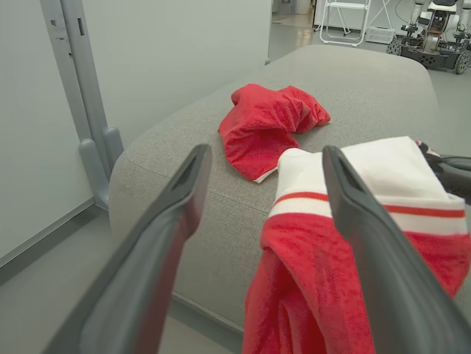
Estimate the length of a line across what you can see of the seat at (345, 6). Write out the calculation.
Physical size ~ 48.5 cm
Edges: (324, 3), (368, 11)
Size in pixels = sqrt((368 - 324)**2 + (11 - 3)**2) = 45 px
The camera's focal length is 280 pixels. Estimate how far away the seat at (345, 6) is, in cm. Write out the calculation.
Depth = focal length * physical size / size in pixels = 280 * 48.5 / 45 = 301.8 cm
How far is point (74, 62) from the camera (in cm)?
57.0
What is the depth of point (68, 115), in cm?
58.2
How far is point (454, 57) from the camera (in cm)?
217.1
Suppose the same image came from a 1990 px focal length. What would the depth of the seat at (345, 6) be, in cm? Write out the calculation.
Depth = focal length * physical size / size in pixels = 1990 * 48.5 / 45 = 2144.8 cm
